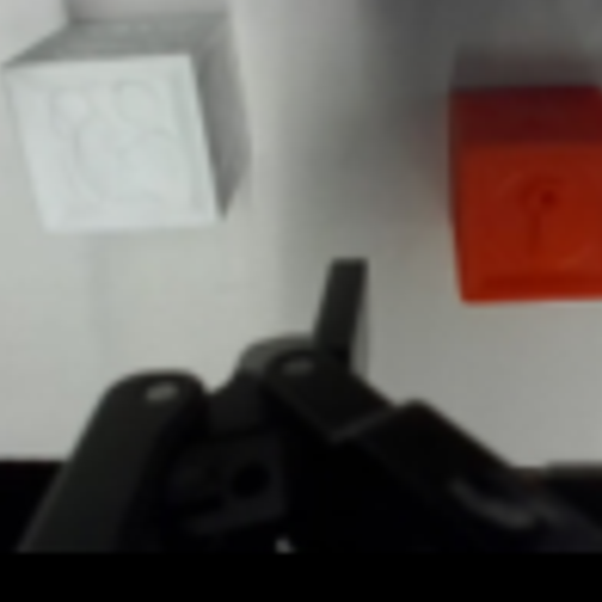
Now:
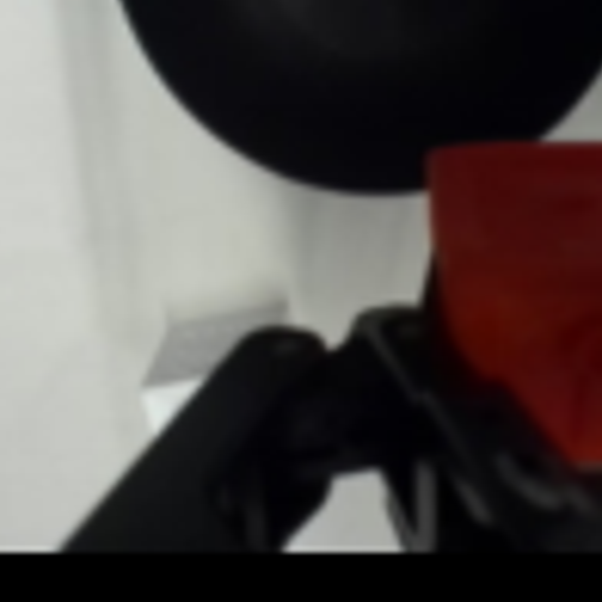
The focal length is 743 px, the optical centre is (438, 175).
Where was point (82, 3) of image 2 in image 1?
out of view
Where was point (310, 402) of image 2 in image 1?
on the gripper
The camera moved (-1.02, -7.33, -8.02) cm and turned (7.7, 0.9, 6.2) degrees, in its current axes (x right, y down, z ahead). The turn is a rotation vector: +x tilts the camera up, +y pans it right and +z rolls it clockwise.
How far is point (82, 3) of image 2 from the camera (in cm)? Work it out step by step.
In image 1: out of view, so can't triangulate
Depth: about 30.4 cm
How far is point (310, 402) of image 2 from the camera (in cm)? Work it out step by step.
In image 1: it moves with the camera, so can't triangulate
Depth: about 10.4 cm
